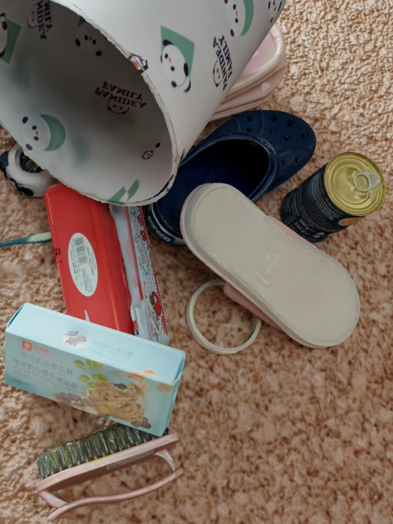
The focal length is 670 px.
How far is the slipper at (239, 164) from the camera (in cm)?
77.2
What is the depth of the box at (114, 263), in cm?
73.0
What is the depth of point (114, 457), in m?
0.64
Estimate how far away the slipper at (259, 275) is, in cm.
74.5
